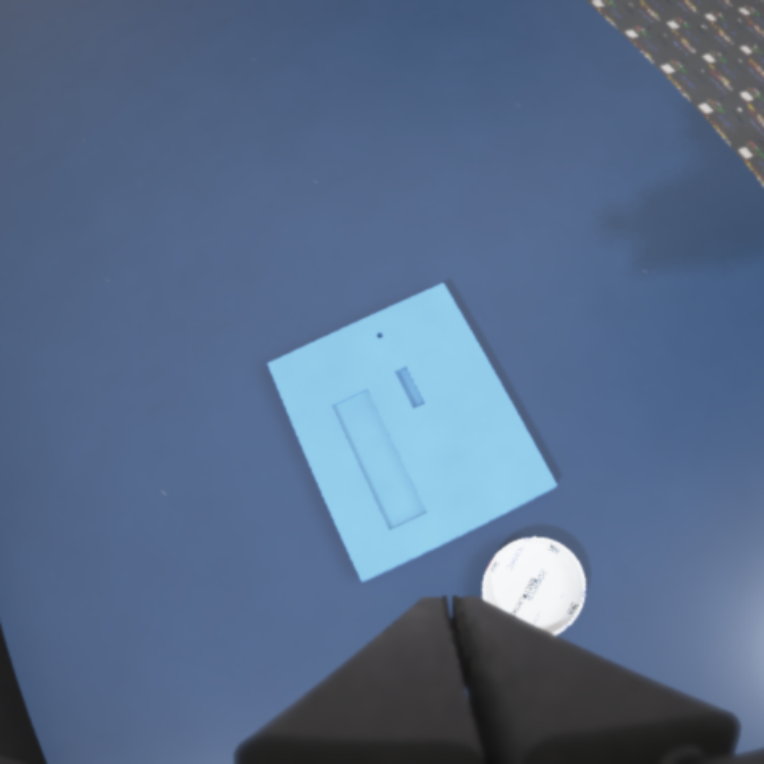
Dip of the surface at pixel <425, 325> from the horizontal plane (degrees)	0
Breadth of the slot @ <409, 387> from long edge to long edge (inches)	0.3
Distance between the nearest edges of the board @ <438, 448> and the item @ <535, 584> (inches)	0.8
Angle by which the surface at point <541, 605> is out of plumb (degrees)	90
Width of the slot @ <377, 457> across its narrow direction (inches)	1.1
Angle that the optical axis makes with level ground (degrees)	69
